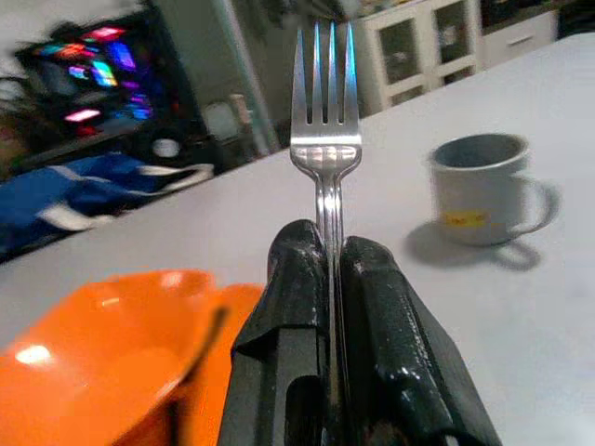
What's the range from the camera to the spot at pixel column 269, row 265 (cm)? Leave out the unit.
9.1
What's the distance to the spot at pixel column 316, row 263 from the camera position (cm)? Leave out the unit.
8.0
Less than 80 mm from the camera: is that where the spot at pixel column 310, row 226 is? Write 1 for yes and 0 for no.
0
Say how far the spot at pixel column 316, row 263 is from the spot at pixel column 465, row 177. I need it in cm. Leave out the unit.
28.0
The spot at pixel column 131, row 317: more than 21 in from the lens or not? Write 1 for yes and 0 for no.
0
